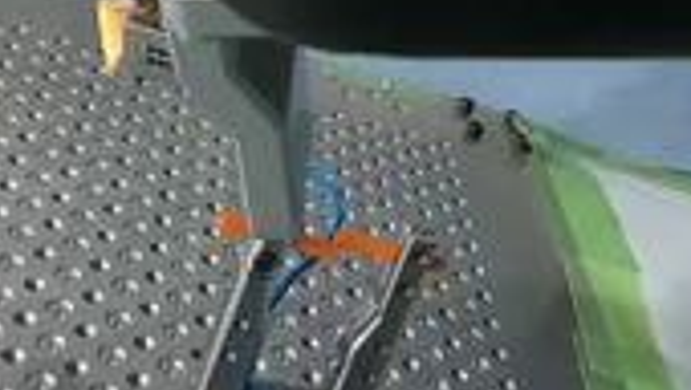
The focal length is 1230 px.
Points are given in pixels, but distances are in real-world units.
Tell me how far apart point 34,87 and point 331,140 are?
0.141 meters

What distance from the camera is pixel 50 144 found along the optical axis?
52.6 centimetres

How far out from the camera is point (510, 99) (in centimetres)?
76.0

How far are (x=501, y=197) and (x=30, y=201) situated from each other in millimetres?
239

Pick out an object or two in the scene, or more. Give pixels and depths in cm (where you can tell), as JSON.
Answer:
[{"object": "orange tag", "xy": [343, 241]}, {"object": "clip", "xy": [221, 375], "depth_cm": 22.1}]

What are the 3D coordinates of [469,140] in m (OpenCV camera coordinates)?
(0.067, -0.030, 0.664)

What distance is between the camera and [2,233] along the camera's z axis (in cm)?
46.1

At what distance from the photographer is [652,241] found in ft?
2.063

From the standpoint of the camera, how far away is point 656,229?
0.645m

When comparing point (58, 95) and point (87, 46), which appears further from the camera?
point (87, 46)

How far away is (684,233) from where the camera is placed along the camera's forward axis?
0.654 m

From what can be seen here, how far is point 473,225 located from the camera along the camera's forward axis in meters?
0.583

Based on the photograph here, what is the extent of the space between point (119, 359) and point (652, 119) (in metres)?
0.456

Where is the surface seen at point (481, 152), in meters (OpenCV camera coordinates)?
(0.073, -0.023, 0.655)

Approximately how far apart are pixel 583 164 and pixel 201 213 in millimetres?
262

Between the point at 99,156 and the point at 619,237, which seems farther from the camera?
the point at 619,237

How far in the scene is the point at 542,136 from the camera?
0.703 meters

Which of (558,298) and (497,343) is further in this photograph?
(558,298)
